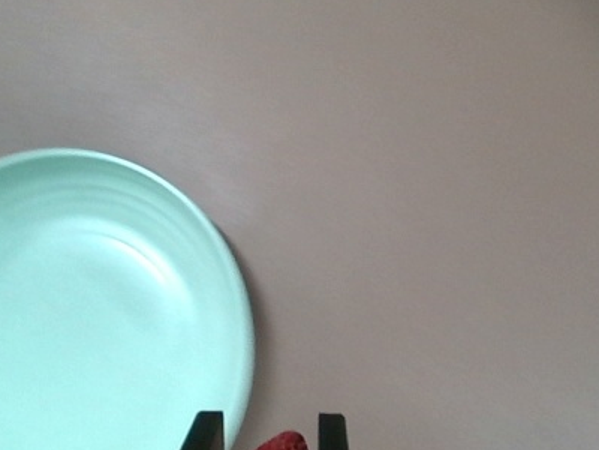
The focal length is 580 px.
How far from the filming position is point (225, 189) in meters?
0.316

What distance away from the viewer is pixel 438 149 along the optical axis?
311mm

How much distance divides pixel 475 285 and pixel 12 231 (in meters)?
0.246

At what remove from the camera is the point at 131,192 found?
307 millimetres

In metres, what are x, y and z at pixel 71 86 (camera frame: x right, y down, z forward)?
(-0.129, -0.078, 0.333)

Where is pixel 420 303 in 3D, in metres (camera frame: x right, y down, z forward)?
(0.062, 0.041, 0.298)

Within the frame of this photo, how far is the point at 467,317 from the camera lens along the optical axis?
0.295m

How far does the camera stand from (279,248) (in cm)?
30.8

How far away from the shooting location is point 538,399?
28.6cm

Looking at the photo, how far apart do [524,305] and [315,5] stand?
0.199 meters

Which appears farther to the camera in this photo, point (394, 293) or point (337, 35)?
point (337, 35)

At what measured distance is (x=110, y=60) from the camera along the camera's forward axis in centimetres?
33.4

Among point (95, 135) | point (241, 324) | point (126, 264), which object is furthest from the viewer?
point (95, 135)

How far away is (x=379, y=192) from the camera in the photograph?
31.0 cm

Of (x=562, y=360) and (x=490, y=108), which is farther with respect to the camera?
(x=490, y=108)

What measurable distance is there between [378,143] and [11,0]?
230 mm

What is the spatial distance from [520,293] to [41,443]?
0.258 m

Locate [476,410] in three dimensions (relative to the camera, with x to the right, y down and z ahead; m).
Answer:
(0.090, 0.093, 0.287)

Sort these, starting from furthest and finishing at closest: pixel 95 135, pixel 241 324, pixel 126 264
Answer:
pixel 95 135, pixel 126 264, pixel 241 324

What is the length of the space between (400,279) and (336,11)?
0.154 m

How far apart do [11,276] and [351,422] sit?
0.195m

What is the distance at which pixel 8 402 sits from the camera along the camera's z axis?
29.9 cm

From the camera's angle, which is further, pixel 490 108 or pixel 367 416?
pixel 490 108
